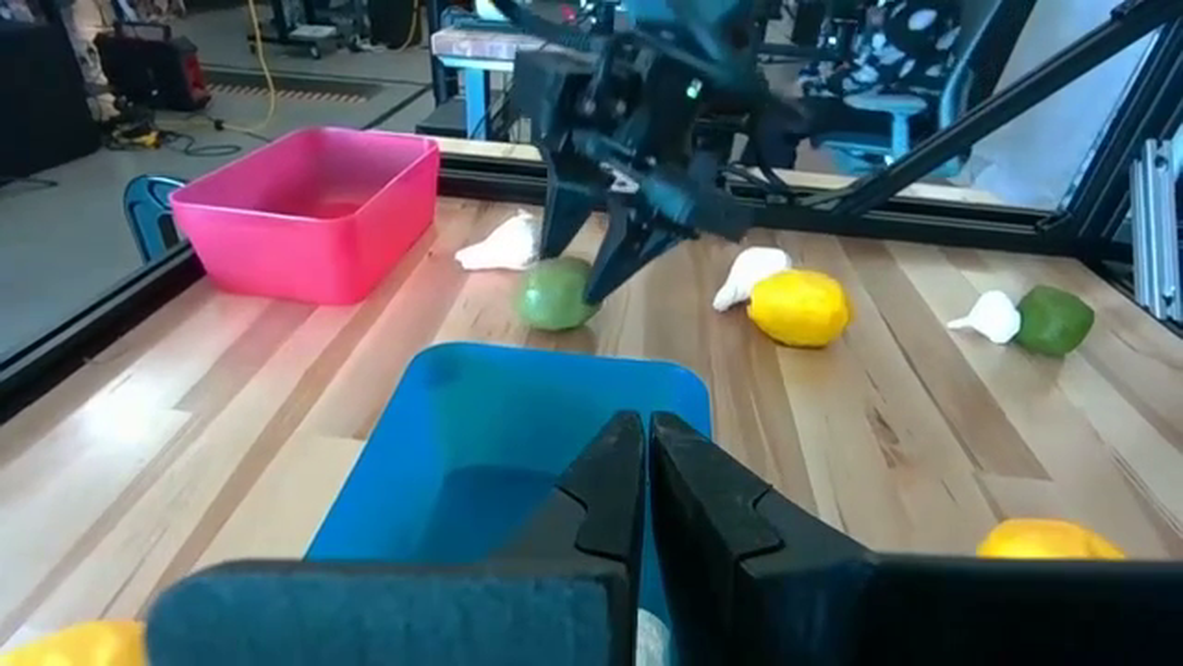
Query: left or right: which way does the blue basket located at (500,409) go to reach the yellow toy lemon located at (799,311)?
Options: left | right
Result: right
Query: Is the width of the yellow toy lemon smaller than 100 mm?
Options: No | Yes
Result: Yes
